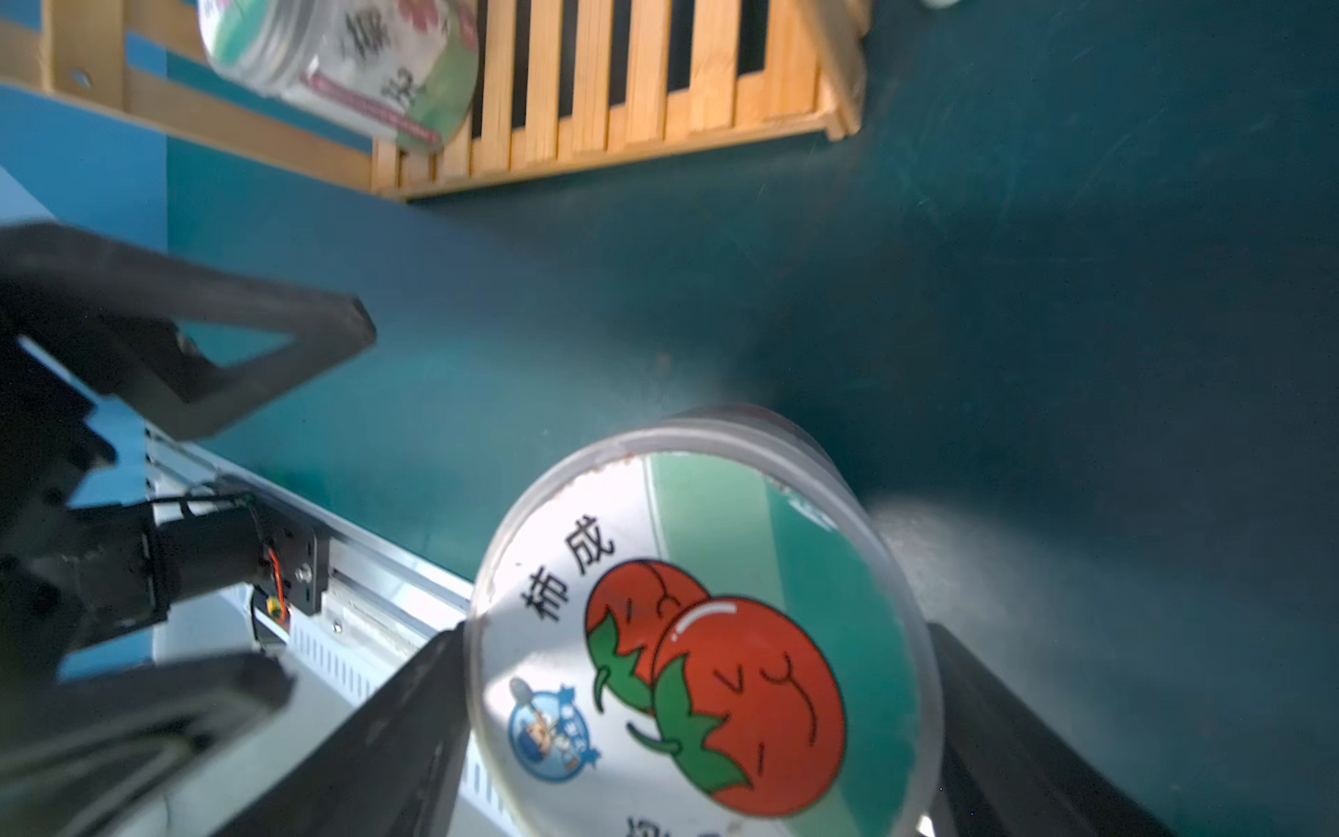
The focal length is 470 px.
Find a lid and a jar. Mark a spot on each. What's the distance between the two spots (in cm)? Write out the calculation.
Lid: pixel (704, 684), depth: about 8.1 cm
Jar: pixel (374, 65), depth: about 21.1 cm
Offset across the image: about 23.2 cm
Depth offset = 21.1 - 8.1 = 13.0 cm
Distance = sqrt(offset across the image^2 + depth offset^2) = sqrt(23.2^2 + 13.0^2) = 26.6 cm
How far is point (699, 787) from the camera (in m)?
0.08
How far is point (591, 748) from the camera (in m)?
0.09
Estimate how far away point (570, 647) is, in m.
0.09
